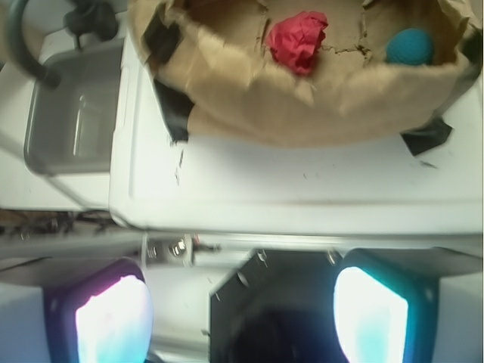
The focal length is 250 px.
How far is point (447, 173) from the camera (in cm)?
21.1
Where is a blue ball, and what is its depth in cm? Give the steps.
Pixel: (411, 48)
Edge pixels: (386, 47), (433, 47)
Apparent size = 433 − 386 = 47 px
True size ≈ 3.9 cm
Distance = focal length × true size / apparent size = 250 × 3.9 / 47 = 20.7 cm
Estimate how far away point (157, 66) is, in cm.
16.6
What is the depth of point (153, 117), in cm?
28.9
